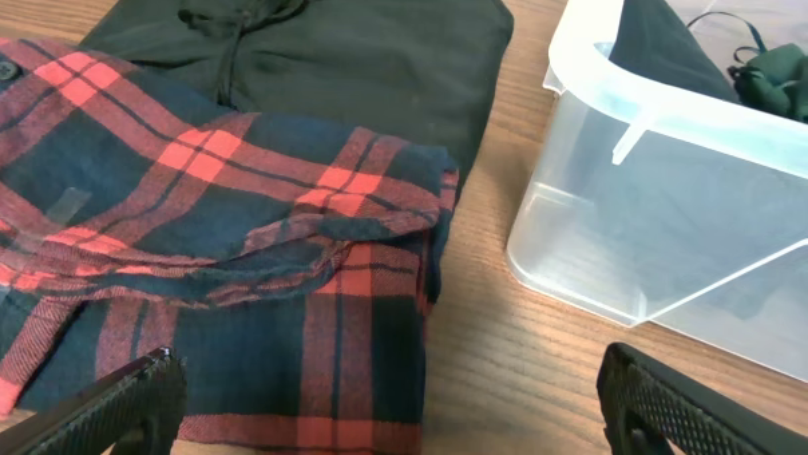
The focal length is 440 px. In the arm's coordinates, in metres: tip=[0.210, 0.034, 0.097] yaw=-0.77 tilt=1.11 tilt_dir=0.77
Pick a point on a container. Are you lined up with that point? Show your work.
Container: at (648, 228)
Where the gripper would land if it went straight down: (363, 441)
Error right in the image ≈ 0.102 m
Error up in the image ≈ 0.064 m
Image right, in the arm's axes = (cos(yaw), sin(yaw)) = (cos(-0.77), sin(-0.77)) = (0.718, -0.696)
Image up, in the arm's axes = (-sin(yaw), cos(yaw)) = (0.696, 0.718)
Move = error right × image right + error up × image up = 0.102 × (0.718, -0.696) + 0.064 × (0.696, 0.718) = (0.118, -0.025) m
Target = tip + move = (0.210, 0.034) + (0.118, -0.025) = (0.328, 0.009) m
Length of the move = √(0.118² + (-0.025)²) = 0.121 m
Lined up (within 0.02 m)? 0.121 ≥ 0.02, so no
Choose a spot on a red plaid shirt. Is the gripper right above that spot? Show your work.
Red plaid shirt: at (193, 241)
Where the gripper would land if it went straight down: (363, 441)
Error right in the image ≈ -0.080 m
Error up in the image ≈ 0.077 m
Image right, in the arm's axes = (cos(yaw), sin(yaw)) = (cos(-0.77), sin(-0.77)) = (0.718, -0.696)
Image up, in the arm's axes = (-sin(yaw), cos(yaw)) = (0.696, 0.718)
Move = error right × image right + error up × image up = -0.080 × (0.718, -0.696) + 0.077 × (0.696, 0.718) = (-0.004, 0.111) m
Target = tip + move = (0.210, 0.034) + (-0.004, 0.111) = (0.206, 0.145) m
Length of the move = √((-0.004)² + 0.111²) = 0.111 m
Lined up (within 0.02 m)? 0.111 ≥ 0.02, so no
